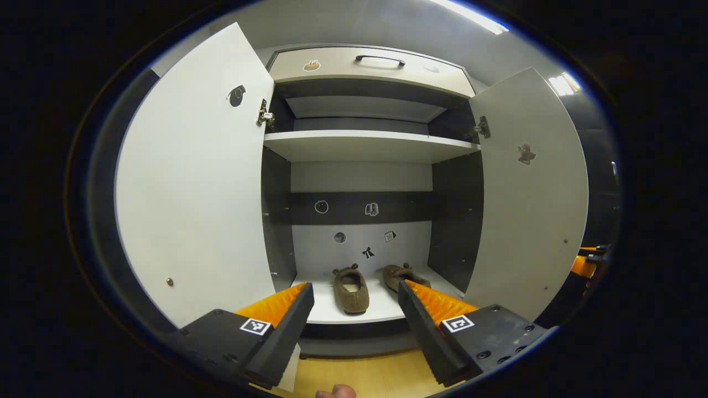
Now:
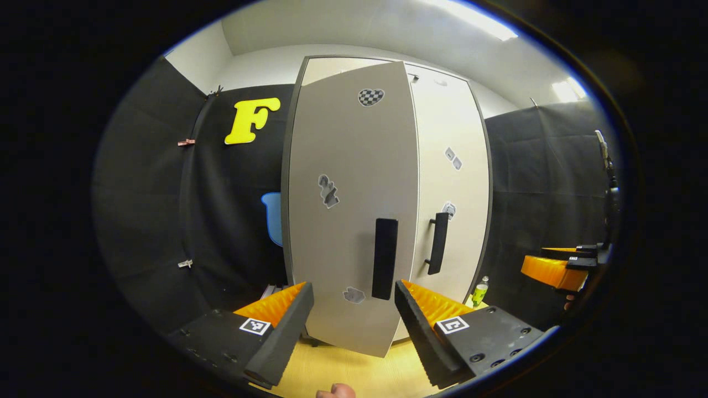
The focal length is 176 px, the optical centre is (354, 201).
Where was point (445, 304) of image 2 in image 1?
on the gripper
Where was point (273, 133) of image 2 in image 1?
hidden
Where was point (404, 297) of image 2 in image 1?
on the gripper
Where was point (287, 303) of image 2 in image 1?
on the gripper
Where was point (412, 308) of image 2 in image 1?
on the gripper
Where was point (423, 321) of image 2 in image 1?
on the gripper
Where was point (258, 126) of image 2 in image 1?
hidden
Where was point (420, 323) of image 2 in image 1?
on the gripper
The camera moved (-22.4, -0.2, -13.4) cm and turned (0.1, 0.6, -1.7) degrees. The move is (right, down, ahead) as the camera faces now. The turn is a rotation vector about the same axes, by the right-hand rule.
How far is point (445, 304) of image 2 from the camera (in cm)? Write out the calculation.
Match in image 1: it moves with the camera, so can't triangulate
Estimated depth ~ 8.7 cm
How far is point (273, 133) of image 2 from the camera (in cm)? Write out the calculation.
Match in image 1: hidden, so can't triangulate
Estimated depth ~ 79.5 cm
